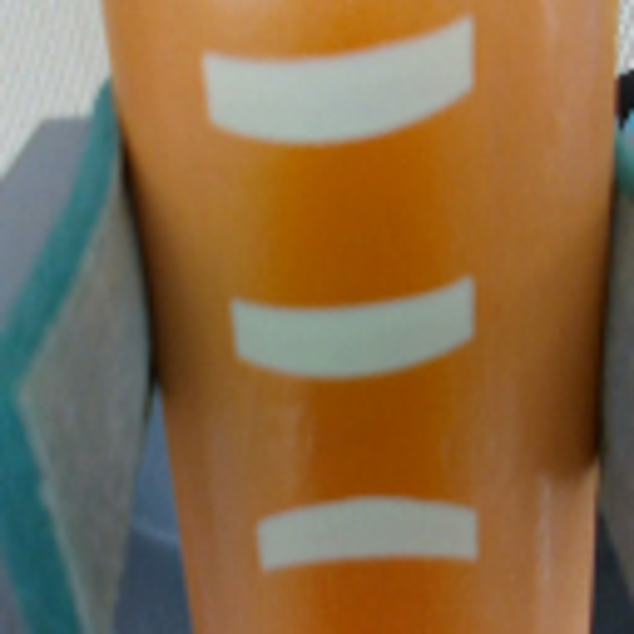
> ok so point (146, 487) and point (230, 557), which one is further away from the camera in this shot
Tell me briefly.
Point (146, 487).
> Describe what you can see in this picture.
A close-up of a smooth, rounded orange object with three pale bands on it, positioned between the grey and teal pads of a gripper.
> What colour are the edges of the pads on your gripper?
Teal green
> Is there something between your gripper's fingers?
Yes, there is an object between them.
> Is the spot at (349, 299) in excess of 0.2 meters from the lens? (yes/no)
no
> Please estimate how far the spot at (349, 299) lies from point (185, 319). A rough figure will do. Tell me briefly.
My estimate is 0.02 meters.
